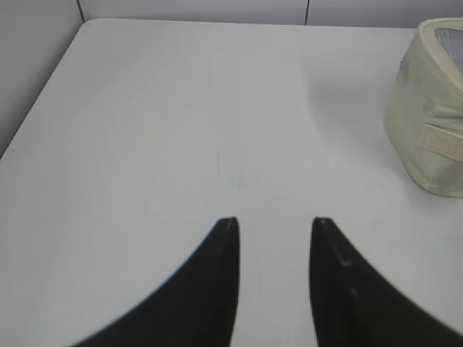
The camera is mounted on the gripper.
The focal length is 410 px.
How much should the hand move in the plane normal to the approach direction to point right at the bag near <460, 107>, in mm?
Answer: right: 168; down: 32
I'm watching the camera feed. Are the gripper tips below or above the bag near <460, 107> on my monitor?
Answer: below
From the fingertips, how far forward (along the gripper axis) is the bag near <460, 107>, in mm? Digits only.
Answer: 249
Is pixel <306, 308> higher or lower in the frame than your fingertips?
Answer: lower
